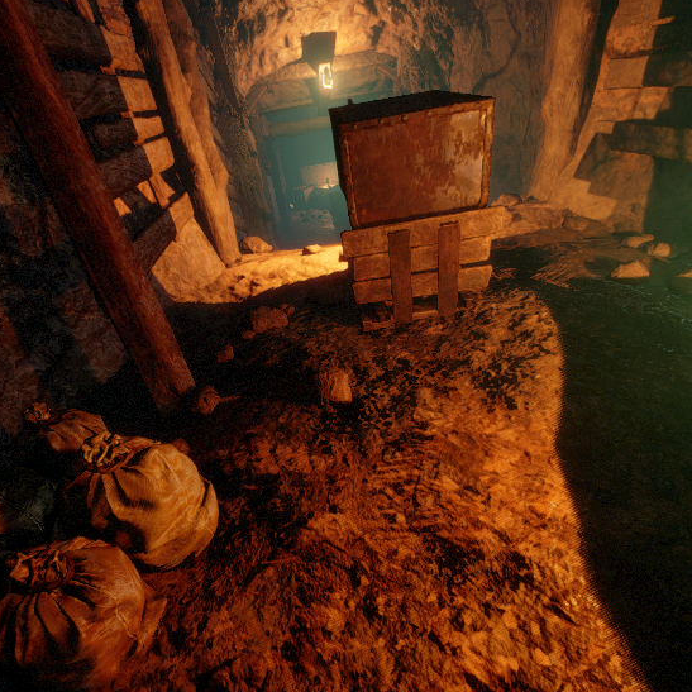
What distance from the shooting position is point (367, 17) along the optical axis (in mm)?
8606

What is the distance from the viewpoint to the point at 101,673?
137 centimetres

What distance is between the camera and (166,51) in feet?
12.5

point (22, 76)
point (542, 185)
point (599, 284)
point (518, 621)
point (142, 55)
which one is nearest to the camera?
point (518, 621)

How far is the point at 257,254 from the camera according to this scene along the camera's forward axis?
17.0 ft

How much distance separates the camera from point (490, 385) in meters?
2.64

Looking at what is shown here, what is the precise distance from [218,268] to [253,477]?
310cm

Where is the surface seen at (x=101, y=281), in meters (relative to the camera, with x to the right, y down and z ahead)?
(-1.41, -0.37, 2.32)

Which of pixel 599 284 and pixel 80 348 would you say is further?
pixel 599 284

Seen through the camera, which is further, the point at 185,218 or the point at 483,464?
the point at 185,218

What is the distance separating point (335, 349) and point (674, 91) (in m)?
3.90

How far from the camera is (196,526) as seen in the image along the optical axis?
1.75 metres

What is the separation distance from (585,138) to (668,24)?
113cm

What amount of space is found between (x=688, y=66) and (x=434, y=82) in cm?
632

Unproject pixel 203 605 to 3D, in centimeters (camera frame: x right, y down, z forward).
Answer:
(-61, 111, 169)

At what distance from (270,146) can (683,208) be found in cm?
1468

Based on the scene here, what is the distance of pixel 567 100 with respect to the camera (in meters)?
4.46

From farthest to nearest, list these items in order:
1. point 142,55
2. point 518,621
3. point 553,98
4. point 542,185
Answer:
point 542,185
point 553,98
point 142,55
point 518,621

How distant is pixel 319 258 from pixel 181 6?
320 cm

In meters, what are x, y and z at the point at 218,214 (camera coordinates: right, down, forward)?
(-1.47, -1.51, 4.66)

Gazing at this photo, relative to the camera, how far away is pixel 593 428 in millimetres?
2265

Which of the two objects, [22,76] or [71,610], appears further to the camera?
[22,76]

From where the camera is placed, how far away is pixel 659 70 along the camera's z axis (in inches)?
143
